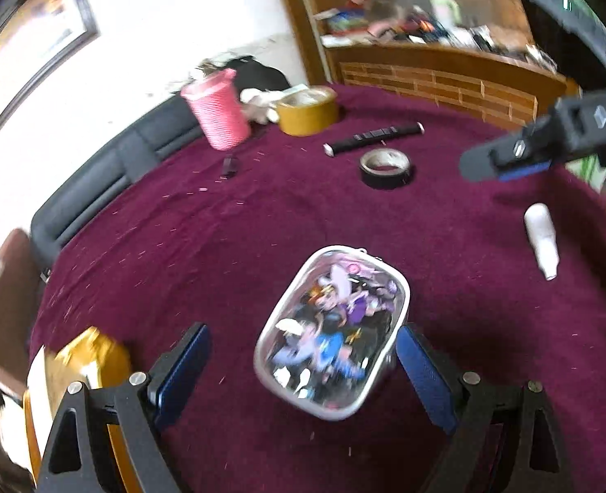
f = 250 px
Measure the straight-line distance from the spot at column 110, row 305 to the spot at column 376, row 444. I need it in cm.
31.4
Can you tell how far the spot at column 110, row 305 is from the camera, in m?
0.239
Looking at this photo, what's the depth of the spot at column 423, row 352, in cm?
8.0
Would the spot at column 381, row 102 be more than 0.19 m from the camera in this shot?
Yes
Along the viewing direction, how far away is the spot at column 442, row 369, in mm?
69
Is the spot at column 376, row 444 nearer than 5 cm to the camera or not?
No
